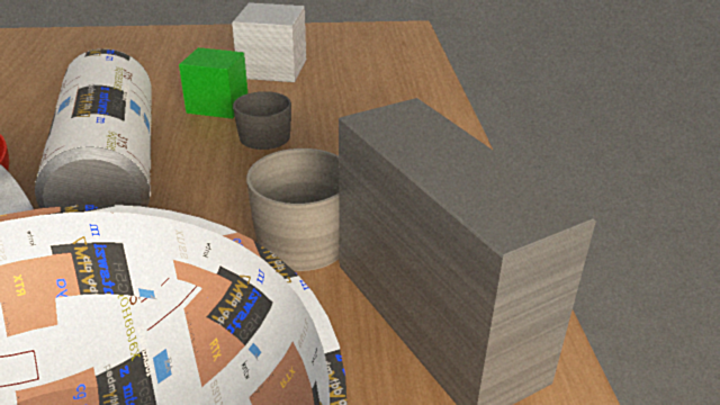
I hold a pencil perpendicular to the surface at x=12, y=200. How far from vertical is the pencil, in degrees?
44 degrees

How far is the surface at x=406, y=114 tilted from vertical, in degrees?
90 degrees

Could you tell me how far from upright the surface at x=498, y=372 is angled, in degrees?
0 degrees

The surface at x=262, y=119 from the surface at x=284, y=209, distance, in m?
0.120m

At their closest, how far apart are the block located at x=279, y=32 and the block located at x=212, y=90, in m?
0.033m

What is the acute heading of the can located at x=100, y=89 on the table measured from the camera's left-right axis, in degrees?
76 degrees

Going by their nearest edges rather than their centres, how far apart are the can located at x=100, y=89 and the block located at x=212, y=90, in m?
0.020m

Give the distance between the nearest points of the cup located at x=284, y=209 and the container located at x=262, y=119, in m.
0.071m

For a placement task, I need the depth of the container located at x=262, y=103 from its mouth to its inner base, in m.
0.020m

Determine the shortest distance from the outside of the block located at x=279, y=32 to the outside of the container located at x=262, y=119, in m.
0.067m

